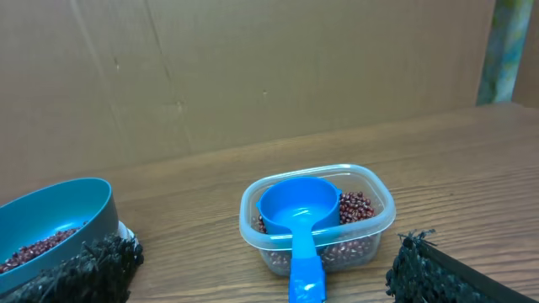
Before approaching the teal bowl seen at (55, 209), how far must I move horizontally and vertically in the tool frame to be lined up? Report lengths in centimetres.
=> You'd move 29.4cm left and 15.9cm down.
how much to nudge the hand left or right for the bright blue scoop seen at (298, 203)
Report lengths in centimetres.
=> About 3.8cm right.
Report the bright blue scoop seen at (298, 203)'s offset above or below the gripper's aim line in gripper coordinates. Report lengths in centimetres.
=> The gripper should go 13.1cm down.
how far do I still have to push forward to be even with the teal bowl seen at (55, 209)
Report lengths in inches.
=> That'd be 9.1in.
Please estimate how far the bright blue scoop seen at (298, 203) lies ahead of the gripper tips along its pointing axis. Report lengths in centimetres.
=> 21.2cm from the fingertips.
